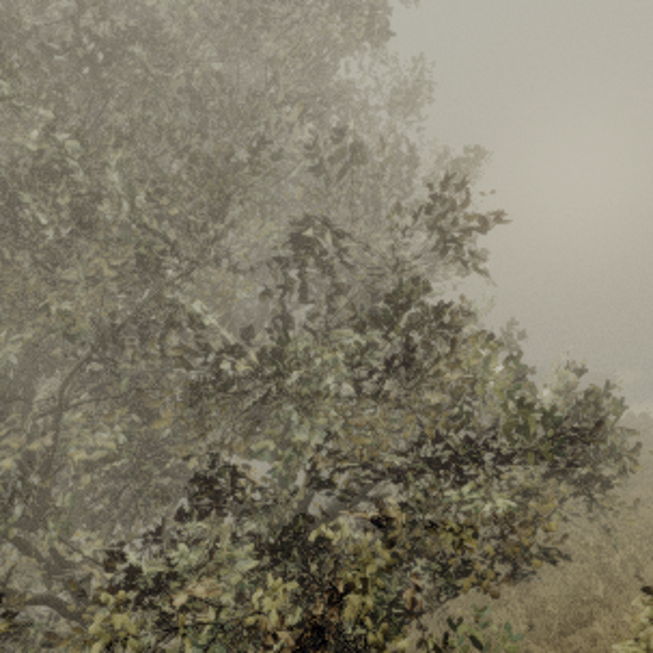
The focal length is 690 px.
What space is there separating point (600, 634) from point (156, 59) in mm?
11483

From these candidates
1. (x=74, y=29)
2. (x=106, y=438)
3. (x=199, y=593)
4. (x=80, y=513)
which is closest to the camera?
(x=199, y=593)

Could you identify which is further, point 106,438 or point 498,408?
point 498,408

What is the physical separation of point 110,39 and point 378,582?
661 centimetres

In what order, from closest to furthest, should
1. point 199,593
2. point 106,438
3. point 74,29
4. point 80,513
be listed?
point 199,593, point 74,29, point 106,438, point 80,513

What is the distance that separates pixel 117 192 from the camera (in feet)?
23.0

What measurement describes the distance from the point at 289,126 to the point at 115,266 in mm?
3969

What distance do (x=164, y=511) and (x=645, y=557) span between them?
984 centimetres

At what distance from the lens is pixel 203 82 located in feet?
29.8

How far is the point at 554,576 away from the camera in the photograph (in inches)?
588

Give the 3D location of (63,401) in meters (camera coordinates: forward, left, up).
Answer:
(8.51, 3.19, -0.91)

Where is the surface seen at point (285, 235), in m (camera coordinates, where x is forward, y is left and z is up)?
(8.56, 0.50, 1.13)

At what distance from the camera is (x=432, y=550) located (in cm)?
764

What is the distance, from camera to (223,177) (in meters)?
7.92

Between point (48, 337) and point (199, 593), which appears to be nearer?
point (199, 593)

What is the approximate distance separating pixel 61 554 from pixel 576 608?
9.56 meters

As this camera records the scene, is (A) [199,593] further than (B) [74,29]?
No

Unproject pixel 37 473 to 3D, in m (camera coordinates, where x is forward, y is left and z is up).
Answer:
(7.05, 2.90, -1.47)

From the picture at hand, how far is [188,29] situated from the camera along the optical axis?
922 cm

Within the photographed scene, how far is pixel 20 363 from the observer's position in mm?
9530

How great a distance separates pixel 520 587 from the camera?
14.1 metres

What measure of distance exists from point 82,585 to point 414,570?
531 centimetres
